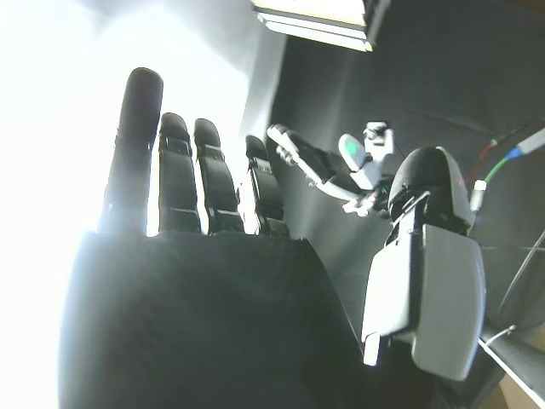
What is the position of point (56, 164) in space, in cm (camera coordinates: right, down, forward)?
(-30.9, -8.2, 38.0)

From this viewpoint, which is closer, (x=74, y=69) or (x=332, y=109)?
(x=74, y=69)

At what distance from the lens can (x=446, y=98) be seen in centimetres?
74.1

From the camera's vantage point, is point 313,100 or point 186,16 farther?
point 313,100

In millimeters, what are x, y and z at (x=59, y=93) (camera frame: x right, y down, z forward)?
(-281, -166, 347)

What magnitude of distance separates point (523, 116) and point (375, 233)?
1.626 feet

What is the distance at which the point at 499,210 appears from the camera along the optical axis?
77.9cm

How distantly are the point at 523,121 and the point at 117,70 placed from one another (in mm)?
941

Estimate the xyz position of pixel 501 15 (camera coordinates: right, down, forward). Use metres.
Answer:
(0.572, -0.541, 0.700)

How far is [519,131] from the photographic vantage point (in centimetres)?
73.2

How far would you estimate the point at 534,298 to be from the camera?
0.818 meters

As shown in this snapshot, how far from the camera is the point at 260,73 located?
708 millimetres

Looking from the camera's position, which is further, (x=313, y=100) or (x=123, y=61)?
(x=313, y=100)

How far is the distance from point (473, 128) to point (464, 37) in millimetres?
235

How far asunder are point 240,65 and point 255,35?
2.90 inches

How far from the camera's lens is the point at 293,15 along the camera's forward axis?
1.350ft

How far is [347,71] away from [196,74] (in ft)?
1.406

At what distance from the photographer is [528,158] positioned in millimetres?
742

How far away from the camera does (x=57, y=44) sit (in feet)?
1.059

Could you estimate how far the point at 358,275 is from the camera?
90.8 centimetres

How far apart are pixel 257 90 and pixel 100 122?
427 mm
